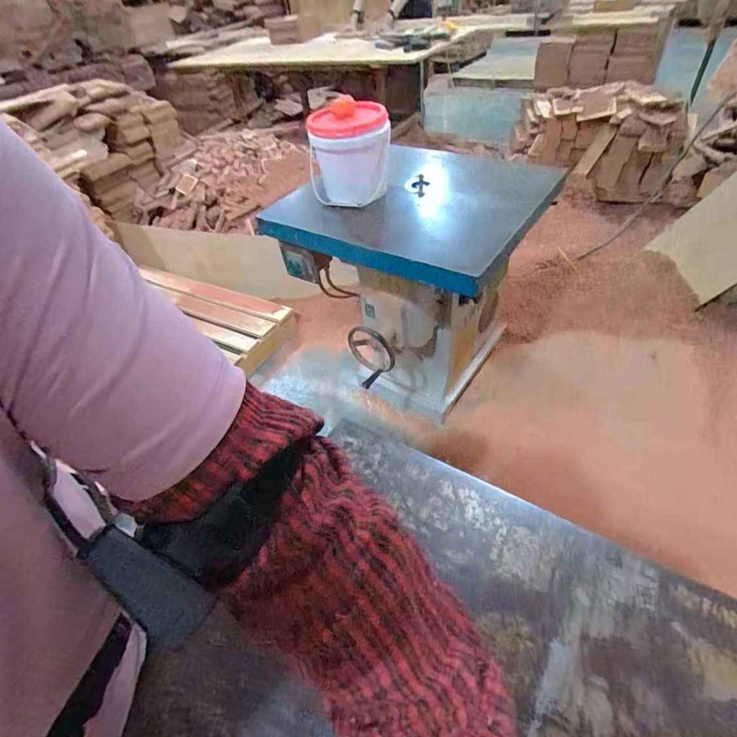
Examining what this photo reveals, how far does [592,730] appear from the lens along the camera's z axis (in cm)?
35.0

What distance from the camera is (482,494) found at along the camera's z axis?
1.675 feet

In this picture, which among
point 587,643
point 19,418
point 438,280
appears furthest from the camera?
point 438,280

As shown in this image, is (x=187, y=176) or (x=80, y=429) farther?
(x=187, y=176)

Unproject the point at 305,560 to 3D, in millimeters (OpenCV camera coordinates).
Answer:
(-34, 104, 225)

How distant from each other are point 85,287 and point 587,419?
1655 millimetres

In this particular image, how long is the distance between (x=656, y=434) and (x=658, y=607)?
1268 millimetres

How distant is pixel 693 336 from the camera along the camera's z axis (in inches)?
70.29

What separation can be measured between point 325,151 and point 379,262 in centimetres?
31.6

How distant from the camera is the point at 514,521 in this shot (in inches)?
19.02

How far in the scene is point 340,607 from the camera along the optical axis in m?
0.228

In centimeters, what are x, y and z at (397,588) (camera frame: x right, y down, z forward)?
(1.6, 12.4, 23.6)

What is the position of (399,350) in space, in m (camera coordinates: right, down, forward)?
(0.100, -0.058, 1.344)

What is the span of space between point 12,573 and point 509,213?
106.3 cm

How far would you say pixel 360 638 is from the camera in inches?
8.90

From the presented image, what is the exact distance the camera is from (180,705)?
0.388m

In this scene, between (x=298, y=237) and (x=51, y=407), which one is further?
(x=298, y=237)

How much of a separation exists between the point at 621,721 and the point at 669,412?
148.9 cm

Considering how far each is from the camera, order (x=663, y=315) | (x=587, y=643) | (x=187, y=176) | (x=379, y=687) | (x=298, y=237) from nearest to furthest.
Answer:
(x=379, y=687) → (x=587, y=643) → (x=298, y=237) → (x=663, y=315) → (x=187, y=176)

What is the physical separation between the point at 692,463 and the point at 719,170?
164.0 cm

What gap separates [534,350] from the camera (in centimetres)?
180.0

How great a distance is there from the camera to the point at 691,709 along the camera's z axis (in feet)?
1.166
